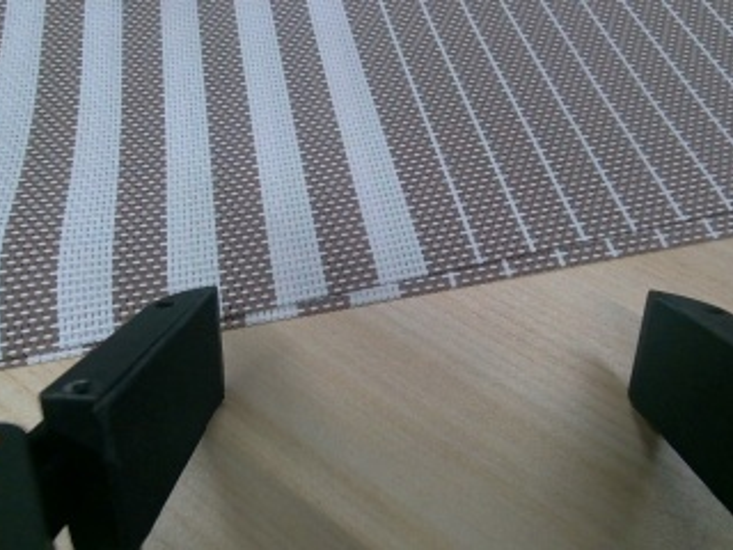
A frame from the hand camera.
Report the depth value at the surface at column 97, row 241. Answer in centimeters. Tell me briefly. 12.0 cm.
Who is nearer to the camera, the surface at column 459, row 301 or the surface at column 51, row 24? Answer in a sentence. The surface at column 459, row 301 is nearer the lens.
Please compare the surface at column 161, row 448 and the surface at column 692, row 294 and say which is nearer to the camera. Answer in a sentence. That would be the surface at column 161, row 448.
Which of the surface at column 115, row 324 and the surface at column 704, row 441 is at the front, depth-wise? Tell me briefly. Looks like the surface at column 704, row 441.
